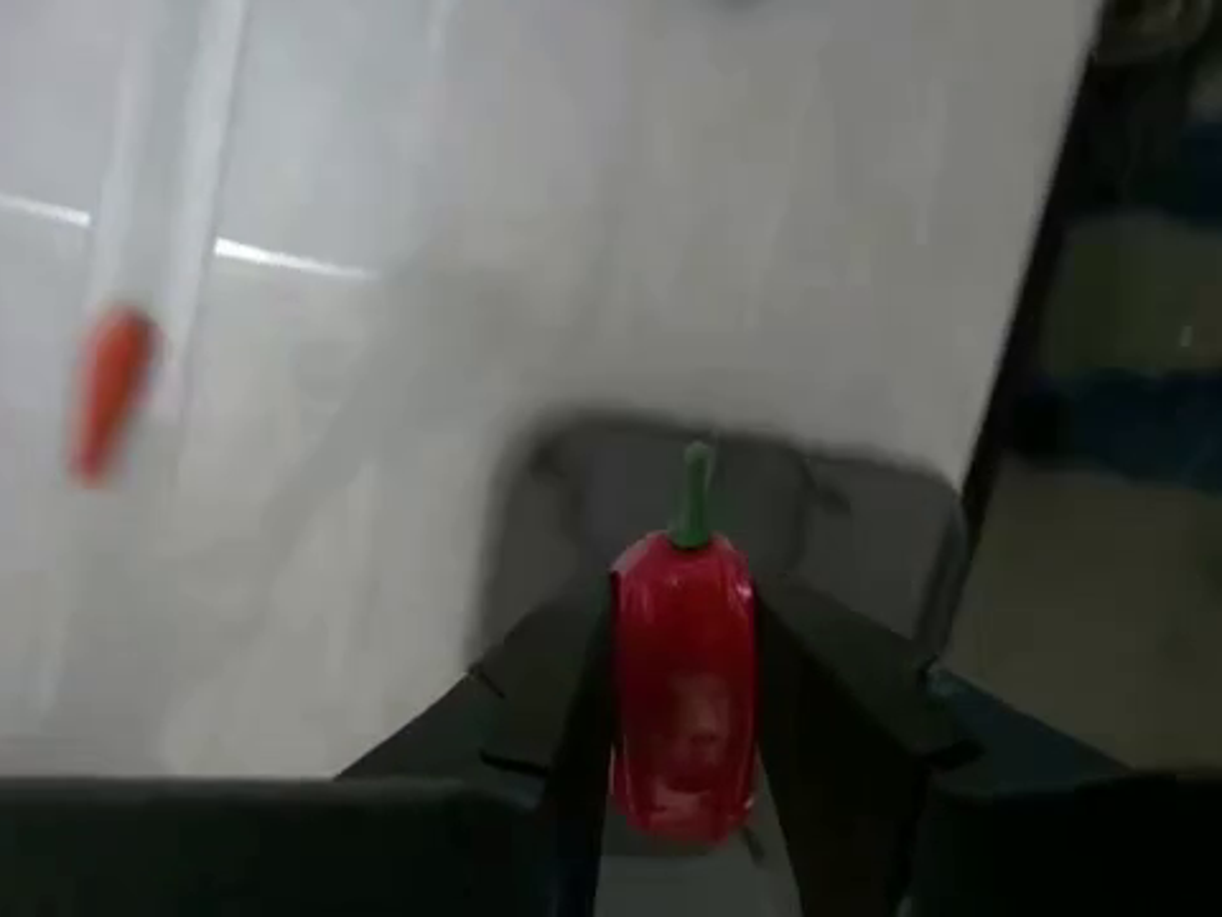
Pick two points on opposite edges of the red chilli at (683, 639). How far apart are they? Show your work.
True size ≈ 3.8 cm
Edges: (682, 515), (686, 844)
Size in the image = √((686 − 682)² + (844 − 515)²) = 329 px
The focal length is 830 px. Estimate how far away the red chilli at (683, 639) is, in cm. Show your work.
Depth = focal length × true size ÷ size in the image = 830 × 3.8 ÷ 329 = 9.6 cm
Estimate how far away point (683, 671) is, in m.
0.09
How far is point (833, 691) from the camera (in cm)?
7.1
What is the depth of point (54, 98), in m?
0.24
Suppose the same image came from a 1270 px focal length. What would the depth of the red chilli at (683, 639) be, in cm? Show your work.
Depth = focal length × true size ÷ size in the image = 1270 × 3.8 ÷ 329 = 14.7 cm
